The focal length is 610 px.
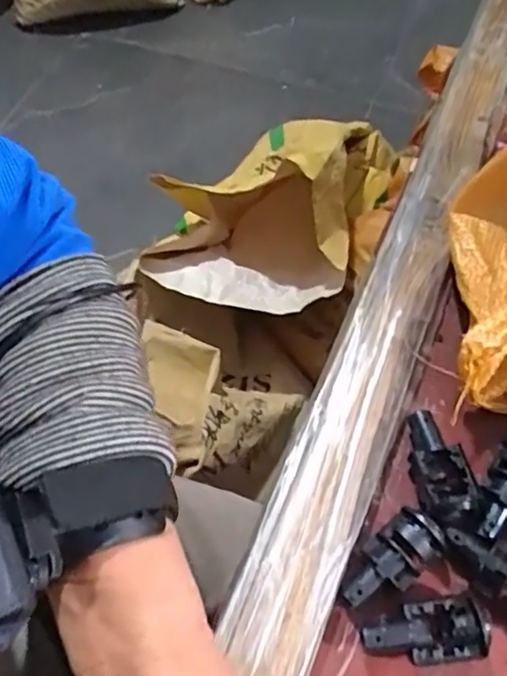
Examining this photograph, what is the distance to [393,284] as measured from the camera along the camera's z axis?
14.58 inches

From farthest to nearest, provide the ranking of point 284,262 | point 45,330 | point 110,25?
point 110,25
point 284,262
point 45,330

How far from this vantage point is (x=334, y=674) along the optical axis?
281mm

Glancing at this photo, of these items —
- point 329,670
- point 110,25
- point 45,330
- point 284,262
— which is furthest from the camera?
point 110,25

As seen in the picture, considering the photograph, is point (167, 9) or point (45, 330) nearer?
point (45, 330)

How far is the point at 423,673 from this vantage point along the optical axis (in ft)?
0.924

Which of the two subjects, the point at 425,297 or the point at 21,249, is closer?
the point at 21,249

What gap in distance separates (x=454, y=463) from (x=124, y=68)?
1.519 metres

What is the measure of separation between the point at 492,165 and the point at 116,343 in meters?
0.233

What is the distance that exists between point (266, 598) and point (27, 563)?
0.386 ft

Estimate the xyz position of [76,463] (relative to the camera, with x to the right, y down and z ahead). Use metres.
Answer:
(-0.064, 0.046, 0.220)

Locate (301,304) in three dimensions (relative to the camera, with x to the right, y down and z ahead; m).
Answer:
(0.063, -0.044, 0.813)

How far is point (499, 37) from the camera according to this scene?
487mm

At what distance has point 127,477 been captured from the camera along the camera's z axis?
0.224 meters

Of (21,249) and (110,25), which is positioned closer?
(21,249)

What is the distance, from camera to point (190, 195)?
856 mm

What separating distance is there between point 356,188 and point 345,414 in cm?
84.1

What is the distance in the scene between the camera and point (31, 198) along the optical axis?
25.7cm

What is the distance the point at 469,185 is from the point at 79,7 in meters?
1.603

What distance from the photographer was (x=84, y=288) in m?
0.257

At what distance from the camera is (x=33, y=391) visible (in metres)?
0.238

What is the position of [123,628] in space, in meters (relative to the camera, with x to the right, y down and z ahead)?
(-0.044, 0.099, 0.208)

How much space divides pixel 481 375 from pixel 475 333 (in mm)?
21
